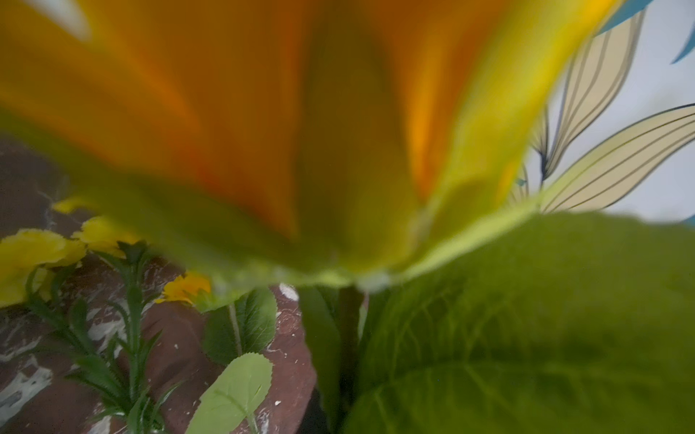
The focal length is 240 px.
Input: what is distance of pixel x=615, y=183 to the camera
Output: approx. 315mm
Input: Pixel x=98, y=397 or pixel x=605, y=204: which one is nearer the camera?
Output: pixel x=98, y=397
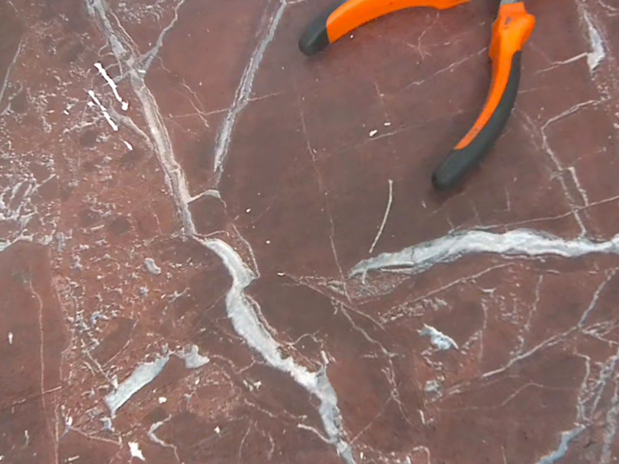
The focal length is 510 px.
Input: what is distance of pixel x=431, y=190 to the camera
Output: approx. 239mm
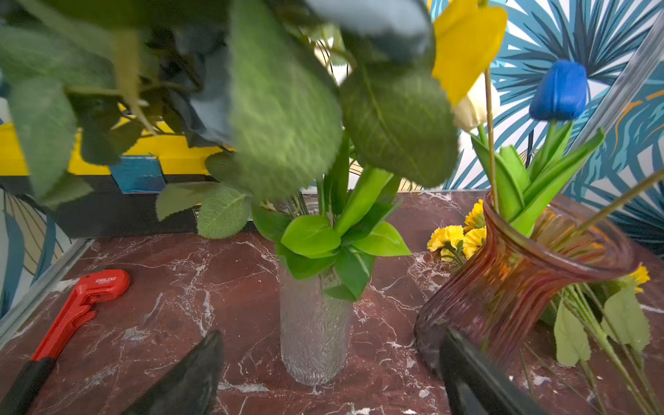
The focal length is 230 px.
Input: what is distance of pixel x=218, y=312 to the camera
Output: approx. 329mm
